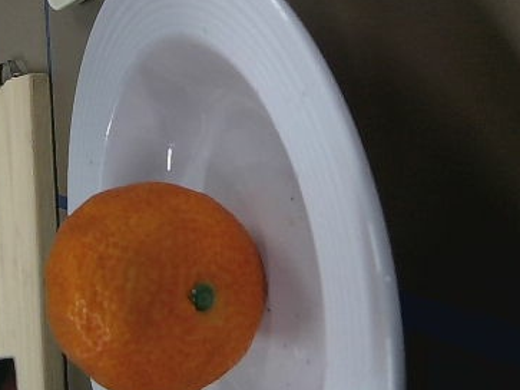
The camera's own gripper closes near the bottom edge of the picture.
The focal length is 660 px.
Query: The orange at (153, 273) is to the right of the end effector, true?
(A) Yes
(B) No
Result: (B)
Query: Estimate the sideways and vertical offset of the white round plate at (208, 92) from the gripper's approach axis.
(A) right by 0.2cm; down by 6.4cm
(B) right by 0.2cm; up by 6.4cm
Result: (B)
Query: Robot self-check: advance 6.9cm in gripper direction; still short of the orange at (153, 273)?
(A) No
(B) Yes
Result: (A)
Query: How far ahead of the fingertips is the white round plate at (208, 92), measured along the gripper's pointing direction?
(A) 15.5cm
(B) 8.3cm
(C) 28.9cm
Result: (B)
